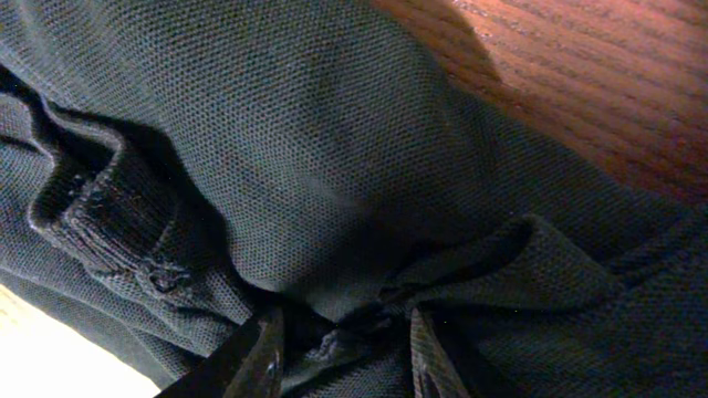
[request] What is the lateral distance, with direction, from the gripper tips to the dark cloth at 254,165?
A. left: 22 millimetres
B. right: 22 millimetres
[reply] A
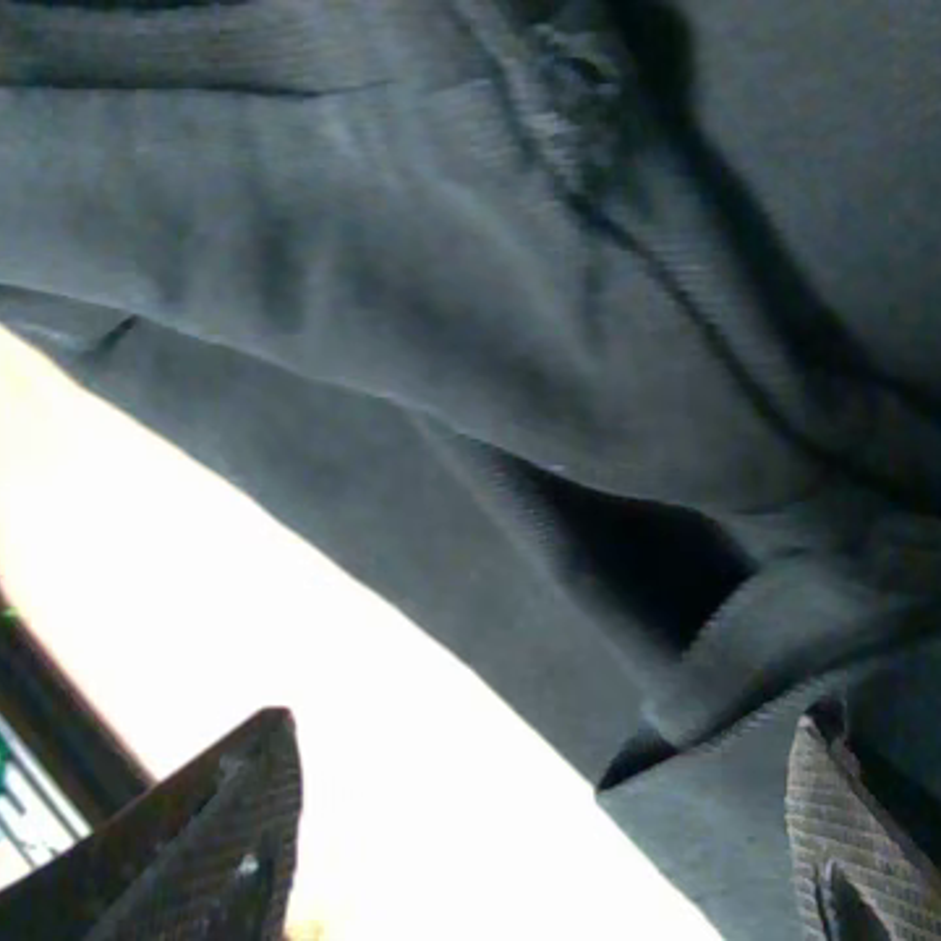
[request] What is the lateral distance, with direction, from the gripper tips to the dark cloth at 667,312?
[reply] Right: 12 millimetres.
